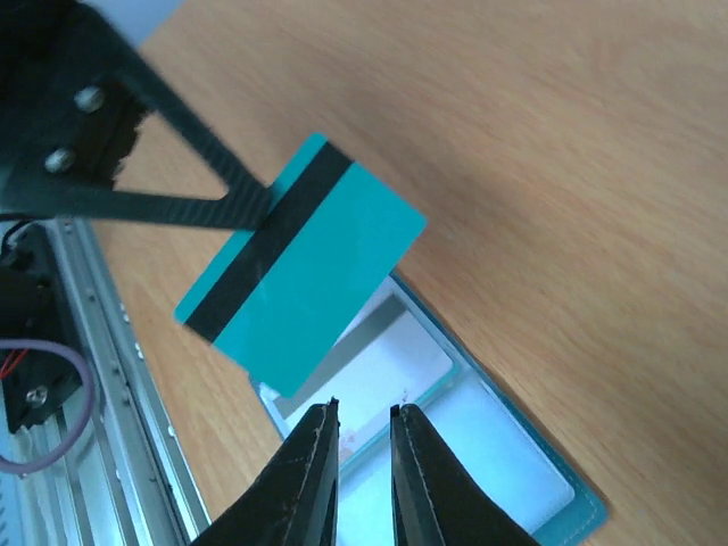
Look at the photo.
Estimate depth: pixel <659, 93>. In cm, please. 22.5 cm
how far away is pixel <714, 284> from the camera in this shot
In cm, please. 18.4 cm
For this image, is the camera closer to pixel <605, 522> or not, when compared with pixel <378, 439>? Answer yes or no. yes
What's the camera depth reading for pixel <105, 464>? In cm, please. 28.5 cm
For my depth test, please say which of pixel <374, 313> and pixel <150, 248> is the farther object. pixel <150, 248>
What's the distance between pixel <605, 522> and pixel <374, 313>? In cm, please. 12.9 cm
What's the length of the vector from pixel <659, 93> to pixel <378, 439>? In cm, please. 22.2 cm
